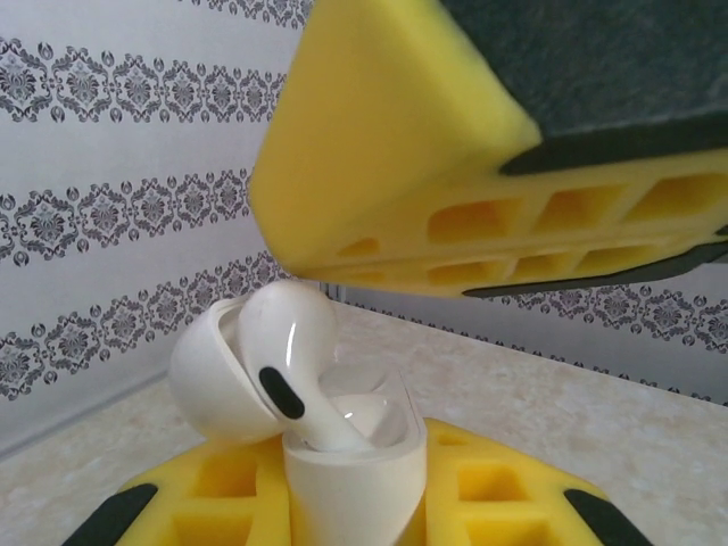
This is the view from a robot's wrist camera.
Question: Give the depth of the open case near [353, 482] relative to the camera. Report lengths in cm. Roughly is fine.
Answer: 7 centimeters

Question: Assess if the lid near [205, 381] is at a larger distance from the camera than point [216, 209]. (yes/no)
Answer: No

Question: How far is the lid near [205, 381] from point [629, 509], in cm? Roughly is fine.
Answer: 44 centimeters

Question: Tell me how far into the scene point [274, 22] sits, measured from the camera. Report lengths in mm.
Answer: 641 millimeters

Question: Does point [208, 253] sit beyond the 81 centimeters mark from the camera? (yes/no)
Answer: No

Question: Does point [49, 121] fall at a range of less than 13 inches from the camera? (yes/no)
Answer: No

